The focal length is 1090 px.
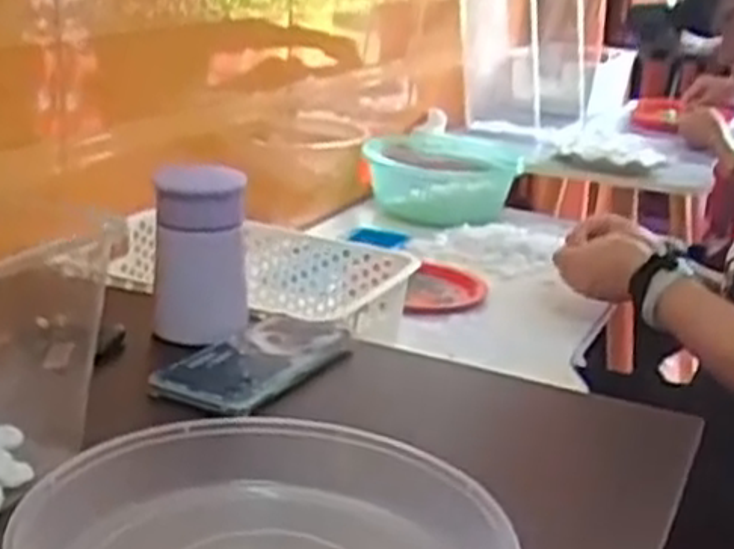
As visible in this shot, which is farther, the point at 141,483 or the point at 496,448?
the point at 496,448

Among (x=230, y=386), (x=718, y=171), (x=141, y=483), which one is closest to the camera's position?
(x=141, y=483)

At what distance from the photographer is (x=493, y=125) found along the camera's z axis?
2.08m

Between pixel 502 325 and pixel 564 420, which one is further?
pixel 502 325

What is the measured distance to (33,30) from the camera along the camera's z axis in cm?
96.8

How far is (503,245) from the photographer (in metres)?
1.48

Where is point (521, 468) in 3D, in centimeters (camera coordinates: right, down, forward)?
(12.4, 15.5, 86.0)

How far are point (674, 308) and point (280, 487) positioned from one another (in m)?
0.60

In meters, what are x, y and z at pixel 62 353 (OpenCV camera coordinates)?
(-0.218, 0.057, 0.779)

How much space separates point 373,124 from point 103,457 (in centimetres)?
157.9

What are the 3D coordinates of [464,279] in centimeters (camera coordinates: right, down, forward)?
(12.1, 0.7, 135.1)

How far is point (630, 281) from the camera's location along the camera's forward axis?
3.784 ft

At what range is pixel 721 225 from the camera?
7.134 ft

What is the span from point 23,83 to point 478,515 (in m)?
0.67

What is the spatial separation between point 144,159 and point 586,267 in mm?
696

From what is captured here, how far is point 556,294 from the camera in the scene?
134.7cm

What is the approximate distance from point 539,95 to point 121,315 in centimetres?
147.9

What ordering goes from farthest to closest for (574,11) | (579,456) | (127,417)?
(574,11), (127,417), (579,456)

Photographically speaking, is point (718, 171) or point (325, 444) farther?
point (718, 171)

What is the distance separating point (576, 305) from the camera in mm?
1295

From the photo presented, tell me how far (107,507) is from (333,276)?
59.7 cm

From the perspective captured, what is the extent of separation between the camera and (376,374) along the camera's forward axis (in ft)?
2.76

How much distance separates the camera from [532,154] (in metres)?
1.89
